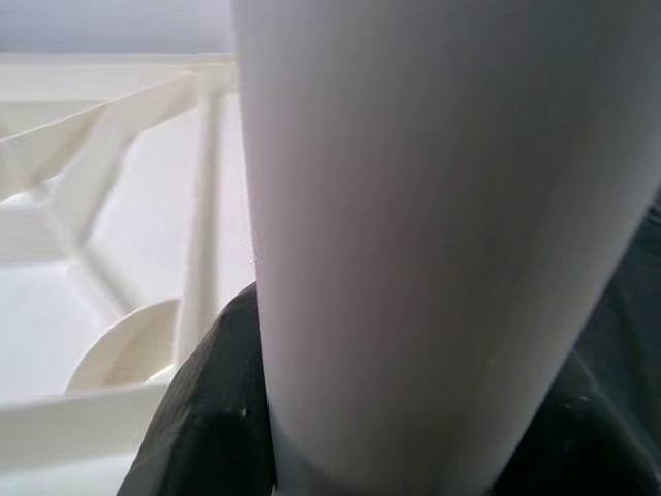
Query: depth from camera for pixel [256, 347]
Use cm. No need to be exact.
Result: 6 centimetres
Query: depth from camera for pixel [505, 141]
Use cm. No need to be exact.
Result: 4 centimetres
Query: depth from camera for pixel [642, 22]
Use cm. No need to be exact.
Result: 4 centimetres
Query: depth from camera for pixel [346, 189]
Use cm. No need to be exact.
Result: 5 centimetres
